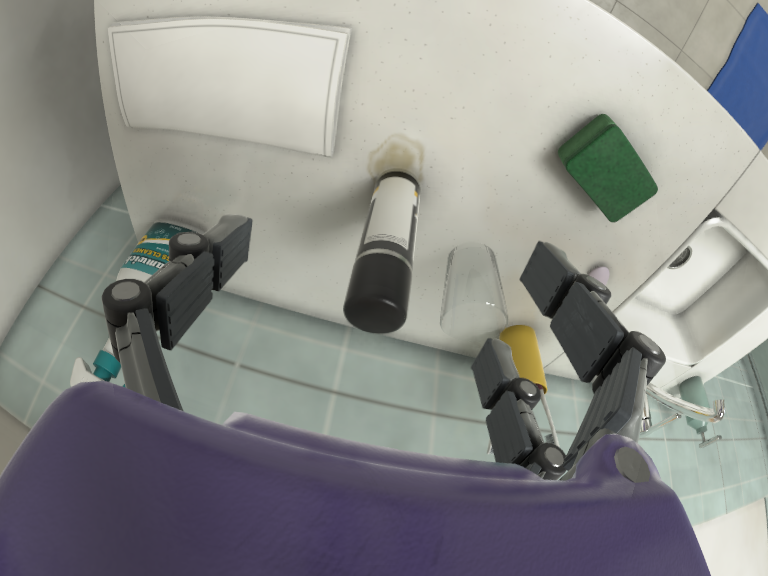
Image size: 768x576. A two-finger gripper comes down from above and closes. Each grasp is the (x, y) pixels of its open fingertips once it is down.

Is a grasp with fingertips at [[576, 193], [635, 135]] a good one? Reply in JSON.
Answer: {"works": true}

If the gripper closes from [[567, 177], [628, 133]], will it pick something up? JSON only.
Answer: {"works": true}

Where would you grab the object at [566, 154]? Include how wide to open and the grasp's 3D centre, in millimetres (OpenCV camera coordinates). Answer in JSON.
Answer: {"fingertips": [[574, 190], [638, 140]], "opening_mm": 86, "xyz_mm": [217, -119, 282]}

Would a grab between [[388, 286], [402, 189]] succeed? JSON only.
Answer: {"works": false, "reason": "finger_hits_object"}

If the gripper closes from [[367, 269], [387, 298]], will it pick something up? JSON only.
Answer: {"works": false, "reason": "too_narrow"}

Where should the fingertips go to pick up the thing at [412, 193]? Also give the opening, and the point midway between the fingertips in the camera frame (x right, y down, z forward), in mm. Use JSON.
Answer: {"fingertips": [[336, 276], [423, 292]], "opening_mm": 67, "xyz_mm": [-3, -3, 265]}

